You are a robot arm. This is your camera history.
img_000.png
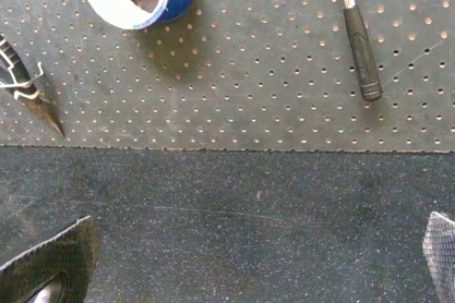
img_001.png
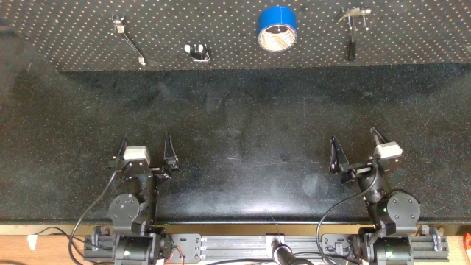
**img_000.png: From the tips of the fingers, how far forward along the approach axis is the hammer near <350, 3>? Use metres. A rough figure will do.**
0.24 m

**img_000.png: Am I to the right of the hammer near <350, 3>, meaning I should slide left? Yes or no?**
no

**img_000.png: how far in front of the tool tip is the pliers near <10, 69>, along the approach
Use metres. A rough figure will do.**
0.29 m

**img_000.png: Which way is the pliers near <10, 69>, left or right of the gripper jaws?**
left

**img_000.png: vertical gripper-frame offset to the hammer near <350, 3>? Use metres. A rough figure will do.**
0.01 m up

